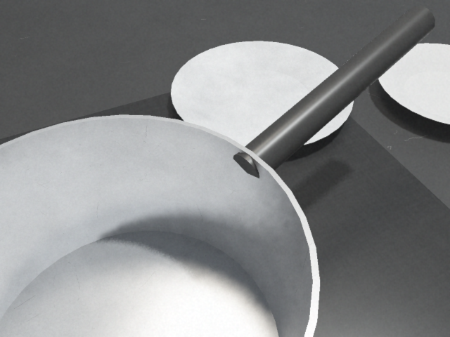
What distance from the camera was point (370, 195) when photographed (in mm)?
368

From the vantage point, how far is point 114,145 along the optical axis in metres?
0.275

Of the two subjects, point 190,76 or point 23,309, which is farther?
point 190,76

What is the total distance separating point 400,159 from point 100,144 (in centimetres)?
27.2

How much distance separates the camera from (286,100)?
454mm

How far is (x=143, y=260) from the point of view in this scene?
0.320 m

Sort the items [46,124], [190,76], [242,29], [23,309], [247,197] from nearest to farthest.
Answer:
[247,197]
[23,309]
[46,124]
[190,76]
[242,29]

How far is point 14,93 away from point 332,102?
14.40 inches

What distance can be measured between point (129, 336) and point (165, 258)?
0.061 metres

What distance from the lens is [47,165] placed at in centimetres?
26.8

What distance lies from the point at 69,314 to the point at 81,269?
0.034m

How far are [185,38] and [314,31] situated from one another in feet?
0.550

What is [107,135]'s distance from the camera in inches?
10.57

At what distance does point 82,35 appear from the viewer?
0.559m

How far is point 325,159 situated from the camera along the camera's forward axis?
39.9 cm

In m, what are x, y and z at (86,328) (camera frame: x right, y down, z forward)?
(-0.091, 0.105, 0.284)

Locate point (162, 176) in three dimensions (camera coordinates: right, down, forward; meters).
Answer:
(-0.042, 0.005, 0.294)

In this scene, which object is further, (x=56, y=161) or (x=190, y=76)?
(x=190, y=76)

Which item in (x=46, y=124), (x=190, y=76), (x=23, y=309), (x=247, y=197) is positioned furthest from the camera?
(x=190, y=76)

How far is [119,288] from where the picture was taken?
0.304 m

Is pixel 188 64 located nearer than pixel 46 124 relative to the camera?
No

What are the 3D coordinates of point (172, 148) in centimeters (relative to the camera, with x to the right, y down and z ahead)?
(-3.3, -1.3, 27.3)

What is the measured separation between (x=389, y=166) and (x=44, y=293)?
0.303 m
